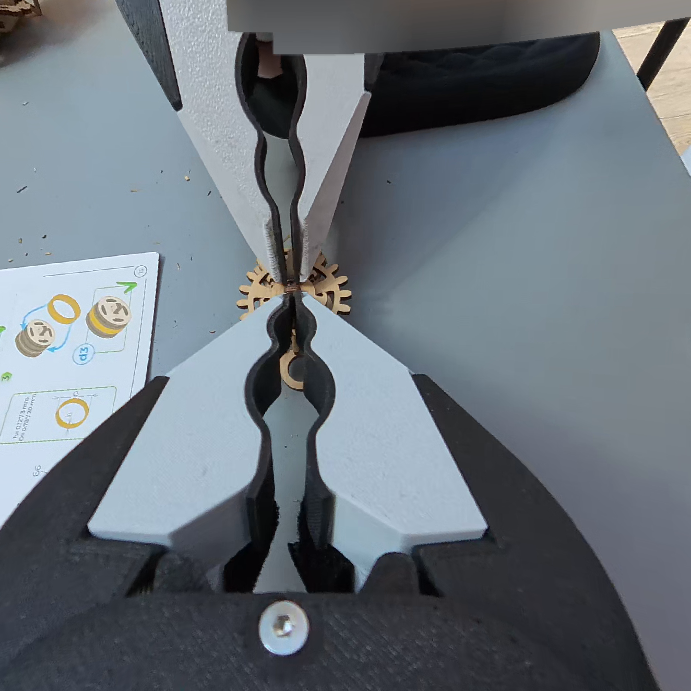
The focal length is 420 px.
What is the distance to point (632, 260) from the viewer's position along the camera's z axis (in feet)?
0.616

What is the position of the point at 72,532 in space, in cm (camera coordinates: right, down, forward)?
(-4.2, 2.9, 6.1)

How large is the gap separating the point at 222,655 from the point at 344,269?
6.20 inches

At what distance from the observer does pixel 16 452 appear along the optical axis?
15.6cm

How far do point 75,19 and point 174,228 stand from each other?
8.21 inches

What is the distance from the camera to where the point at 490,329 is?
0.177 m

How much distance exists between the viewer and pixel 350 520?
69 mm

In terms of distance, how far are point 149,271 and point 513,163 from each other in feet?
0.590

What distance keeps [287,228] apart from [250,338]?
0.106 meters

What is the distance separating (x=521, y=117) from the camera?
219 mm

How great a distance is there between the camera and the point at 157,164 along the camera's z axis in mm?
214

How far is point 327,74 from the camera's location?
0.422 ft

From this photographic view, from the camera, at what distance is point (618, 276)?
18.5cm

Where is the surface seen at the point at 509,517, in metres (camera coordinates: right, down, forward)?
(0.025, 0.027, 0.071)

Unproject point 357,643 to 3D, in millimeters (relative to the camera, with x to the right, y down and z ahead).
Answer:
(1, 34, 50)

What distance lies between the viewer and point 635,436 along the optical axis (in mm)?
161
